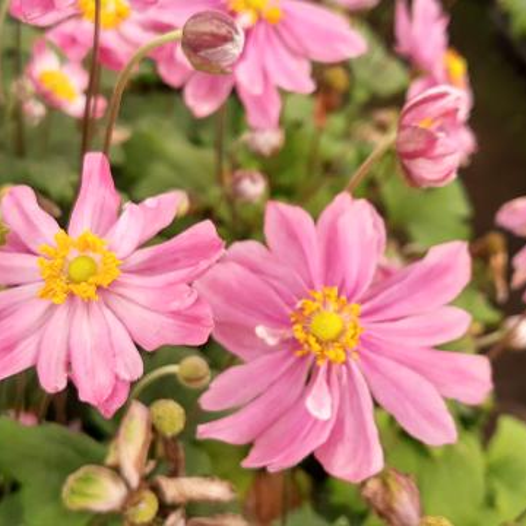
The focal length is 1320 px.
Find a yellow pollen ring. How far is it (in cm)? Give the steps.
Position in the image: (326, 326)
Endpoints: (314, 291), (339, 363)
Apparent size = sqrt((339 - 314)^2 + (363 - 291)^2) = 76 px
Real size: about 1.8 cm
Depth = focal length * real size / apparent size = 1320 * 1.8 / 76 = 31.3 cm
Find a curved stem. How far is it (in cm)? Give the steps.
Position in the image: (126, 79)
Endpoints: (104, 154), (174, 29)
Apparent size = sqrt((174 - 104)^2 + (154 - 29)^2) = 143 px
Real size: about 3.1 cm
Depth = focal length * real size / apparent size = 1320 * 3.1 / 143 = 28.6 cm
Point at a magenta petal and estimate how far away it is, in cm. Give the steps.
Position in the image: (352, 433)
Endpoints: (351, 481), (354, 364)
Apparent size = sqrt((354 - 351)^2 + (481 - 364)^2) = 117 px
Real size: about 2.6 cm
Depth = focal length * real size / apparent size = 1320 * 2.6 / 117 = 29.3 cm
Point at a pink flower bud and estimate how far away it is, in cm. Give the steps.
Position in the image: (433, 136)
Endpoints: (422, 186), (441, 86)
Apparent size = sqrt((441 - 422)^2 + (186 - 86)^2) = 102 px
Real size: about 2.3 cm
Depth = focal length * real size / apparent size = 1320 * 2.3 / 102 = 29.8 cm
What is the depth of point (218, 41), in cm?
28.3
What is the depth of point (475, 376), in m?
0.301
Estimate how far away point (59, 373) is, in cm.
27.7
